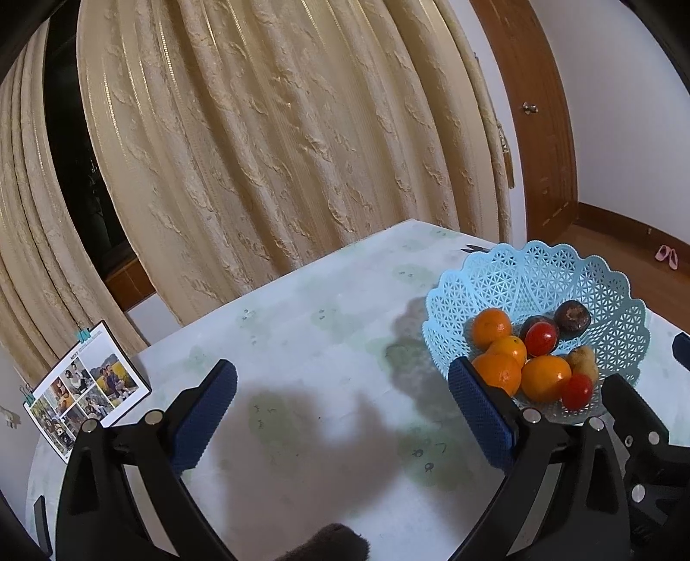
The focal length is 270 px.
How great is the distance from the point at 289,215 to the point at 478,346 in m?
0.61

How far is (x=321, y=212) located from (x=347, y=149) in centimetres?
21.3

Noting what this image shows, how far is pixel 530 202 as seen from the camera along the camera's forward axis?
119.1cm

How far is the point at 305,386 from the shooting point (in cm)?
26.5

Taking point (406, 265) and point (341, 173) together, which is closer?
point (406, 265)

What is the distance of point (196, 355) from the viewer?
37.8 centimetres

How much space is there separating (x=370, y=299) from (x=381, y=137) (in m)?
0.53

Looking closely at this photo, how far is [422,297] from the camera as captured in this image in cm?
32.6

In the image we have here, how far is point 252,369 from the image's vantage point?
0.31 m

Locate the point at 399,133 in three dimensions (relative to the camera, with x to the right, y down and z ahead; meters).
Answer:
(0.166, -0.436, 0.663)

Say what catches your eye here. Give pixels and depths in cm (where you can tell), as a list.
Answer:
- photo card (86, 389)
- table (302, 345): 32.4 cm
- light blue lattice basket (518, 276): 25.1 cm
- cream curtain (280, 151): 61.8 cm

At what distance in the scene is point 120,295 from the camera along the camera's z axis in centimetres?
58.2

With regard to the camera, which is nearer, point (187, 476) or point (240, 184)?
point (187, 476)

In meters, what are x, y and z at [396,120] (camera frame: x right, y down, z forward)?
(0.155, -0.471, 0.645)

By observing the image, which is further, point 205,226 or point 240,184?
point 240,184

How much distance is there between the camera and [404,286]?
14.14 inches

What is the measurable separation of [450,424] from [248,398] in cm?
21.6

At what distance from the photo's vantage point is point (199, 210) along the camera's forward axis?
19.68 inches
